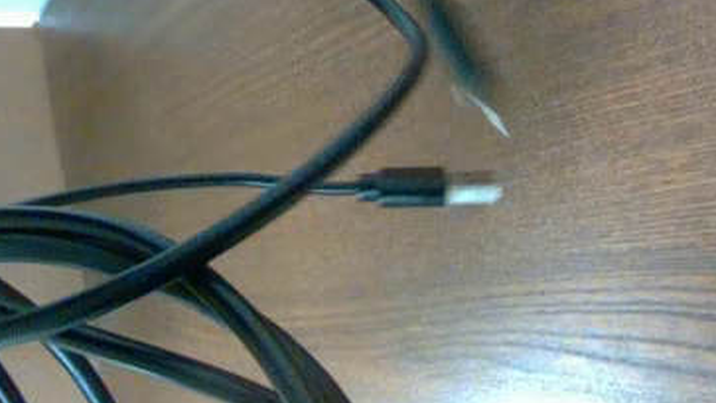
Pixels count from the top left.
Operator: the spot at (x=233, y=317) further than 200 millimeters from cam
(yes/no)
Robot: No.
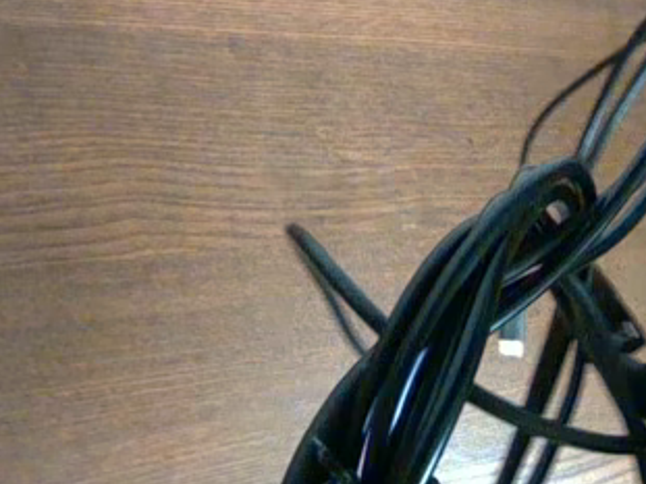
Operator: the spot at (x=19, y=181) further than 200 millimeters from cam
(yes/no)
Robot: Yes.
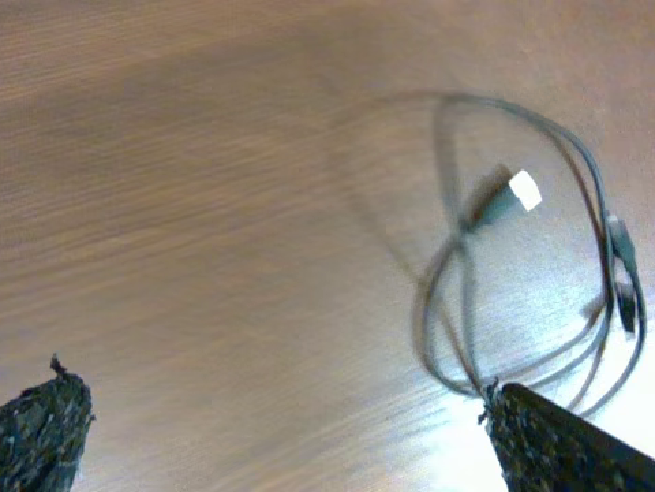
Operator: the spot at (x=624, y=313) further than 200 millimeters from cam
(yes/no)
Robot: Yes.
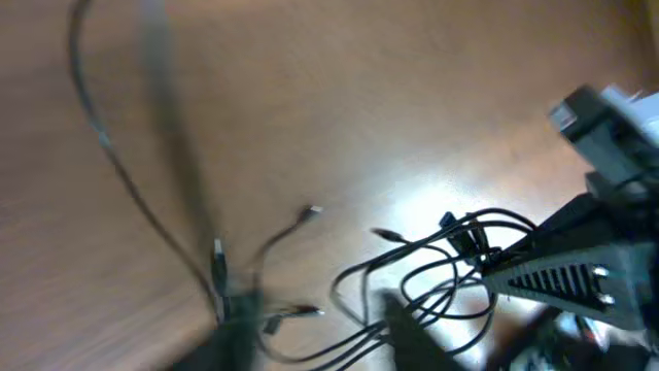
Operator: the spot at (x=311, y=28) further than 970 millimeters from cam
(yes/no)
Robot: No.
